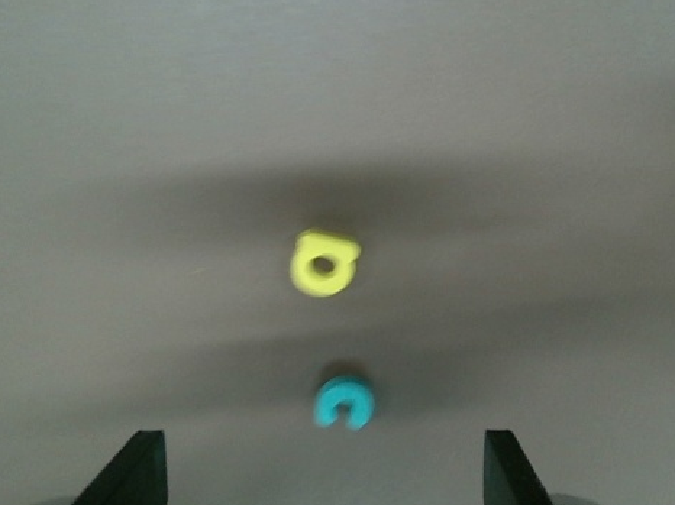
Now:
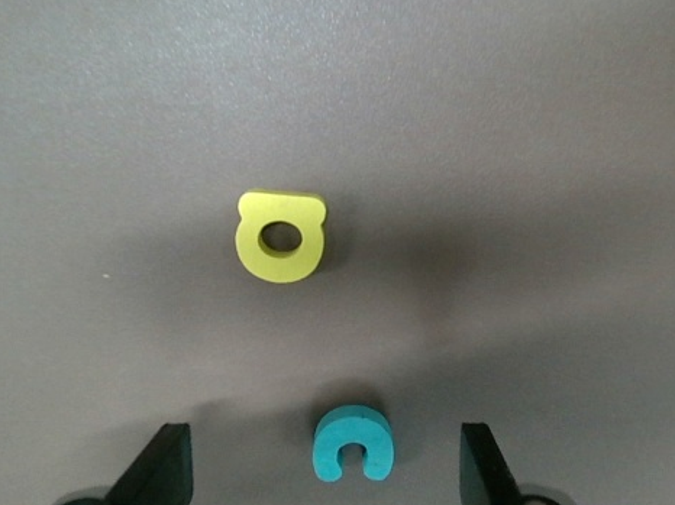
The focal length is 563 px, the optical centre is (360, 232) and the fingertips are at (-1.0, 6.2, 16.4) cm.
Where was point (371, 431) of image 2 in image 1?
[357, 395]
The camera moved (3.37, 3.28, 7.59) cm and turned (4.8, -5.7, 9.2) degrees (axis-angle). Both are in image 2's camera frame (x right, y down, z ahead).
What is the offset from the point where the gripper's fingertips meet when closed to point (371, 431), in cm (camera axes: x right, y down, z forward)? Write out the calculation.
Same point in image 1: (357, 395)
Lens distortion: small
Without the rotation = (357, 395) rotated by (-4.8, 5.7, -9.2) degrees = (445, 442)
Disparity in x = 445 − 371 = 74 px
Pixels from centre = 445 − 360 = 85 px
Depth = (focal length × move right − pixels from centre × move ahead) ÷ disparity = (563 × 3.37 − 85 × 7.59) ÷ 74 = (1897.31 − 645.15) ÷ 74 = 1252.16 ÷ 74 = 16.9 cm
Right of the camera = (x − centre x) × depth ÷ focal length = (371 − 360) × 16.9 ÷ 563 = 0.3 cm
Down from the camera = (y − centre y) × depth ÷ focal length = (431 − 232) × 16.9 ÷ 563 = 6.0 cm
From the fingertips = (right, down, depth) − fingertips = (0.3, 6.0, 16.9) − (-1.0, 6.2, 16.4) = (1.3, -0.2, 0.5) cm
Is that point where the fingertips would close? maybe
